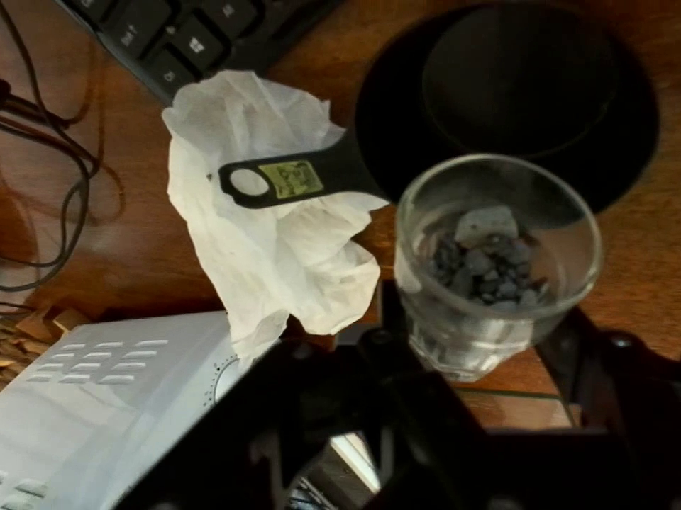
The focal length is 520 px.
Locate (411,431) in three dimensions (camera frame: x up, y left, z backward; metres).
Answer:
(-0.030, -0.012, -0.087)

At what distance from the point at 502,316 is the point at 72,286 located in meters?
0.409

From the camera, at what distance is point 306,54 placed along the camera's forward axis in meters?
0.202

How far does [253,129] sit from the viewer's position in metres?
0.202

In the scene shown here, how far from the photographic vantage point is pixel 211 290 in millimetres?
350

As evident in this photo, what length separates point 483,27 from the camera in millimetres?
164

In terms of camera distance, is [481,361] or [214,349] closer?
[481,361]

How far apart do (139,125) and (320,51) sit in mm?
118

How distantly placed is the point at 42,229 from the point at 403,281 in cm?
34.4

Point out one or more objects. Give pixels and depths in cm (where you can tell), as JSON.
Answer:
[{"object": "black bowl", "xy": [511, 91], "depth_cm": 17.4}, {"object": "clear cup", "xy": [518, 321]}, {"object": "yellow-green label", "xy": [291, 178], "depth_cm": 19.9}]

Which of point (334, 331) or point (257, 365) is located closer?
point (257, 365)

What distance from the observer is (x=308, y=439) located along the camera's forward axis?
0.385ft

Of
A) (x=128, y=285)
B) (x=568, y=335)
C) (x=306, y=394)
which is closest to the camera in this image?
(x=306, y=394)

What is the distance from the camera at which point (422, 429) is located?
0.086 m

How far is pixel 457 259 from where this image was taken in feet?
0.495

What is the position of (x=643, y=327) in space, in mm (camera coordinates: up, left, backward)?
(-32, -134, -223)

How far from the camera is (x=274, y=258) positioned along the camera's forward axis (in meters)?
0.233

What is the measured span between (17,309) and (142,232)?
268 mm
